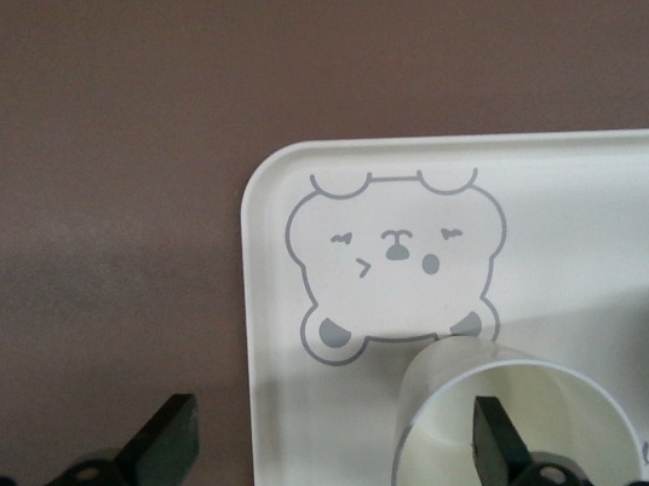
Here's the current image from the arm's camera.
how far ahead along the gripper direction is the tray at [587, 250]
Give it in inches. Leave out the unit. 2.5
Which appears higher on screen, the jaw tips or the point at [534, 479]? the jaw tips
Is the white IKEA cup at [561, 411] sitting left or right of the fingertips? right
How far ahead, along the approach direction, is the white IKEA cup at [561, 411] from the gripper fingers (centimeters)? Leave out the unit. 3.0
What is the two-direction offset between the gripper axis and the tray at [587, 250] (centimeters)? 11.6 right, then 5.4 up
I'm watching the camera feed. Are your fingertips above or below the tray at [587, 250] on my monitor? below
